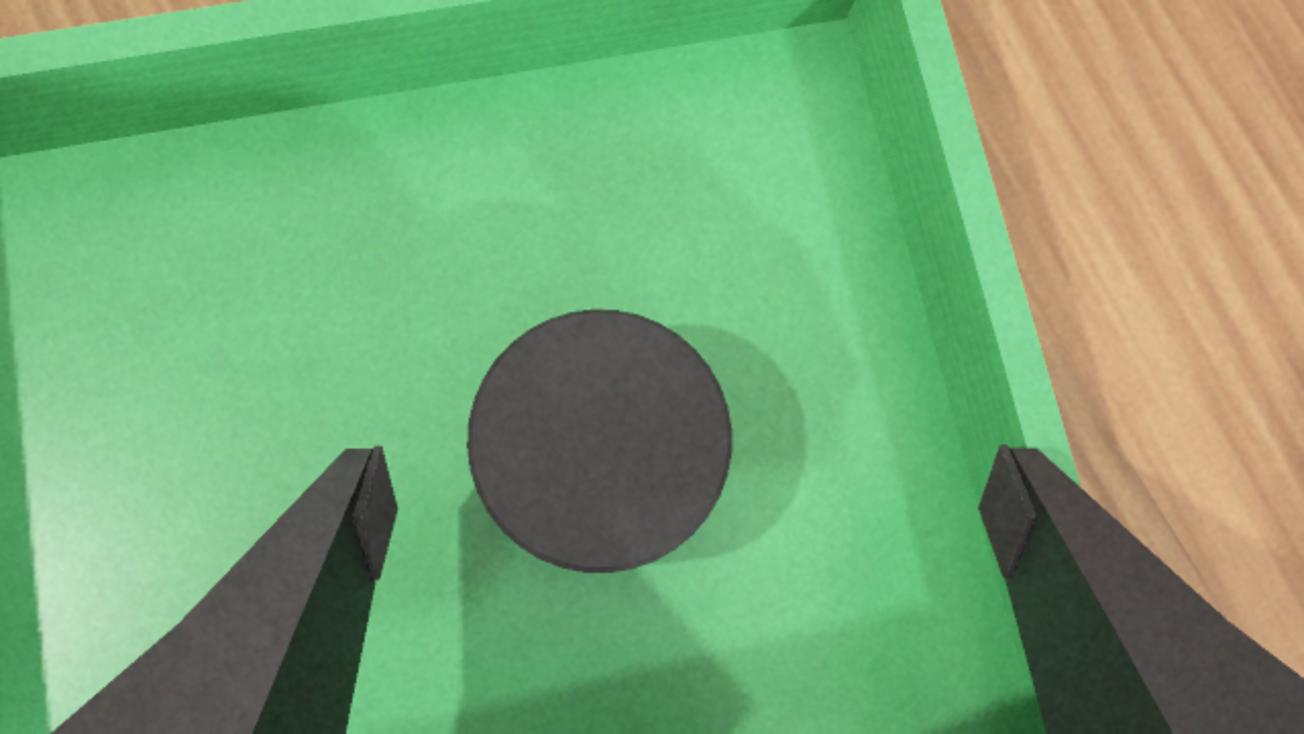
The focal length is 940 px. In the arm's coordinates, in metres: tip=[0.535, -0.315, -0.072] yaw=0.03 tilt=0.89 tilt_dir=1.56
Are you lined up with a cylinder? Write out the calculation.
Cylinder: at (600, 441)
Going straight down, the gripper lands at: (688, 478)
Offset right in the image: about -0.014 m
Offset up in the image: about 0.005 m
Image right, in the arm's axes = (cos(yaw), sin(yaw)) = (cos(0.03), sin(0.03)) = (1.000, 0.030)
Image up, in the arm's axes = (-sin(yaw), cos(yaw)) = (-0.030, 1.000)
Move = offset right * image right + offset up * image up = -0.014 * (1.000, 0.030) + 0.005 * (-0.030, 1.000) = (-0.014, 0.005) m
Goal = tip + move = (0.535, -0.315) + (-0.014, 0.005) = (0.521, -0.310) m
Length of the move = sqrt((-0.014)^2 + 0.005^2) = 0.015 m
Lined up (within 0.02 m)? 0.015 < 0.02, so yes
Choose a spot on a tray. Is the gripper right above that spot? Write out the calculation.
Tray: at (459, 208)
Going straight down, the gripper lands at: (688, 478)
Offset right in the image: about -0.040 m
Offset up in the image: about 0.052 m
Image right, in the arm's axes = (cos(yaw), sin(yaw)) = (cos(0.03), sin(0.03)) = (1.000, 0.030)
Image up, in the arm's axes = (-sin(yaw), cos(yaw)) = (-0.030, 1.000)
Move = offset right * image right + offset up * image up = -0.040 * (1.000, 0.030) + 0.052 * (-0.030, 1.000) = (-0.042, 0.051) m
Goal = tip + move = (0.535, -0.315) + (-0.042, 0.051) = (0.493, -0.264) m
Length of the move = sqrt((-0.042)^2 + 0.051^2) = 0.066 m
Lined up (within 0.02 m)? 0.066 >= 0.02, so no
